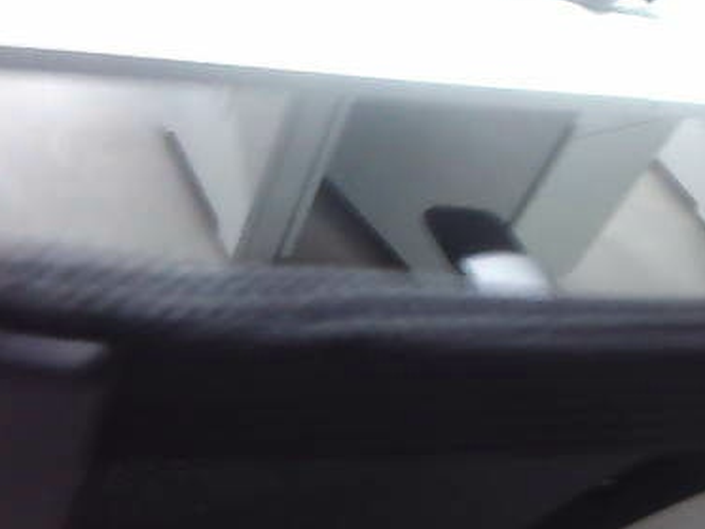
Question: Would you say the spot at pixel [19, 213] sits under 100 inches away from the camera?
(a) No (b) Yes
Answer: b

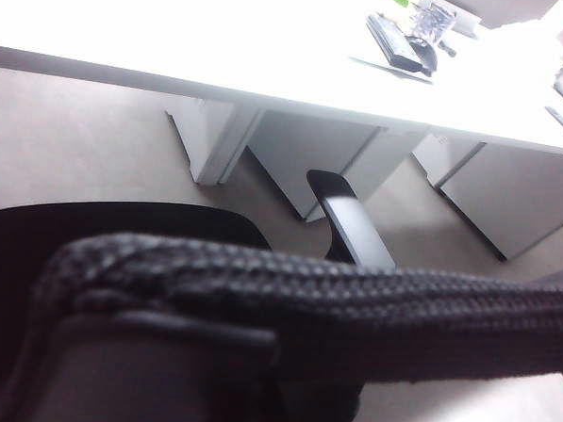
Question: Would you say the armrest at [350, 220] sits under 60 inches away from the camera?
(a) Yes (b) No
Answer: a

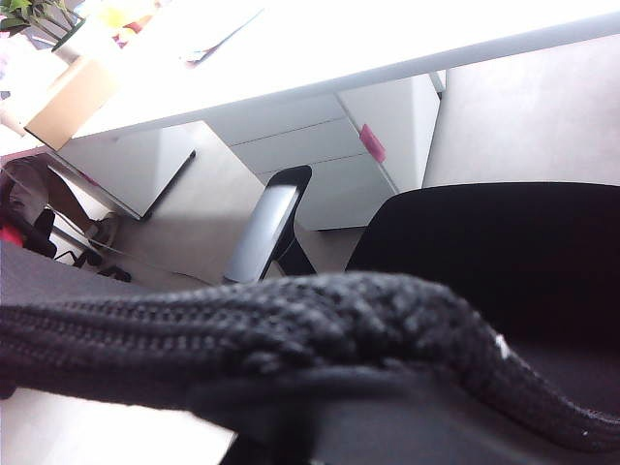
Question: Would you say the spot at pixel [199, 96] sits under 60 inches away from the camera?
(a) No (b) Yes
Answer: b

